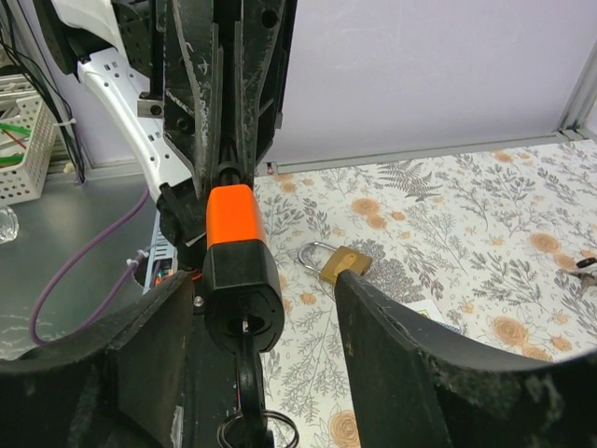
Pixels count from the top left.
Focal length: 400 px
Input: Say whether point x=588, y=264 is located less than 27 centimetres from the camera that shot this. (Y/N)
Output: N
Input: Which one is more in the foreground, point x=13, y=92 or point x=298, y=120?
Output: point x=298, y=120
Input: Camera-to-point x=319, y=67 range? Roughly is fine. Write numbers in words.
Output: seventy-five centimetres
Input: Compute the norm of the vector from point x=588, y=264 to point x=13, y=92. Roughly is fine. Write numbers in words.
Output: one hundred thirty-five centimetres
Input: how far is it point x=429, y=309 to point x=319, y=67
Roughly is fine. Write numbers in words.
Output: forty-seven centimetres
Input: what is distance of point x=425, y=137 to the camera
Roughly is fine. Write numbers in words.
Output: eighty-eight centimetres
